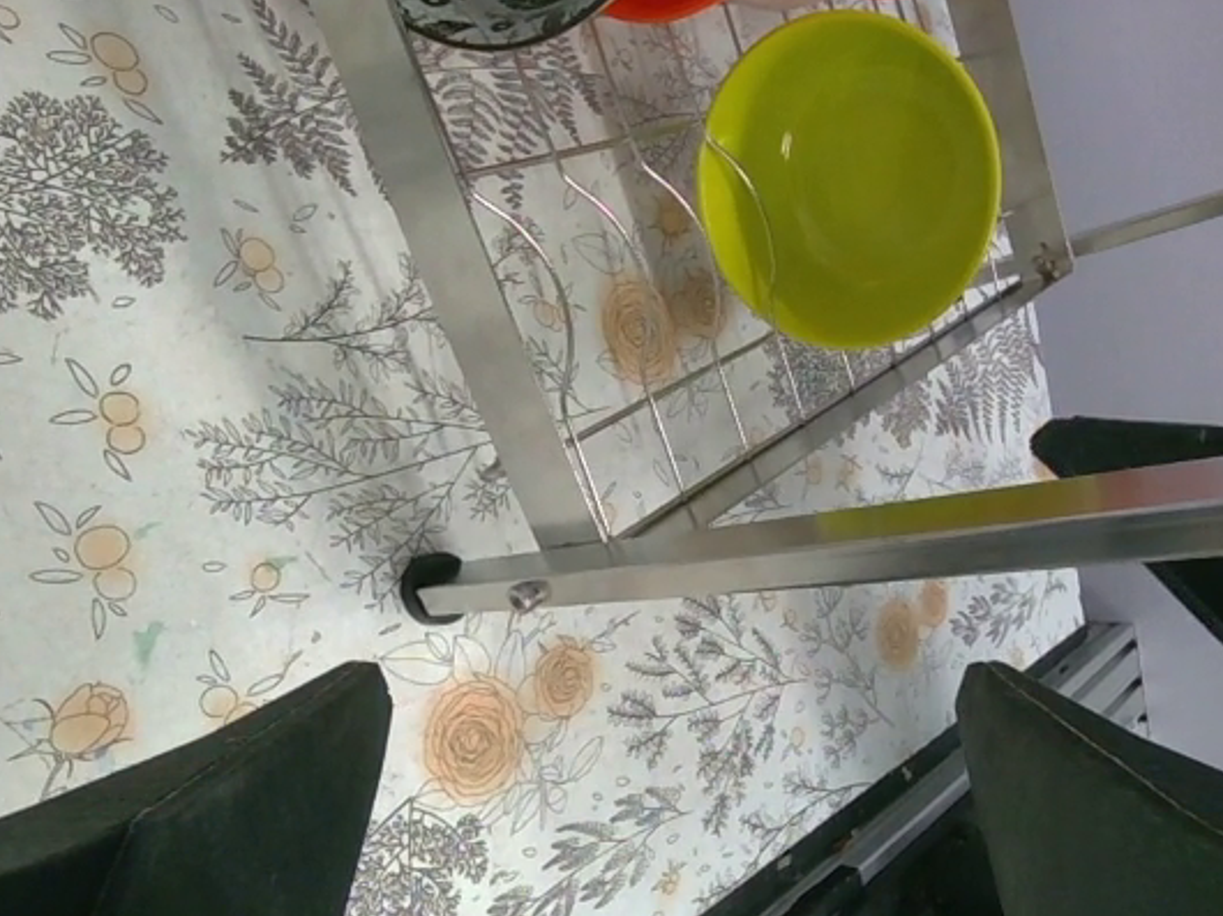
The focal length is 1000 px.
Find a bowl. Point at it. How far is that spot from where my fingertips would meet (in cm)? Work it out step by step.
Where the fingertips would meet: pixel (677, 671), depth ≈ 14.9 cm
Bowl: pixel (848, 171), depth ≈ 35.7 cm
Ahead = object depth - fingertip depth = 35.7 - 14.9 = 20.8 cm
Right of the fingertips ≈ 5.8 cm
Down from the fingertips ≈ -15.4 cm
Distance = √(ahead² + right² + down²) = √(20.8² + 5.8² + (-15.4)²) = 26.5 cm
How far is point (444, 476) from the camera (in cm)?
32.8
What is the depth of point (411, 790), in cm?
31.2
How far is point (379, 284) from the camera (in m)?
0.314
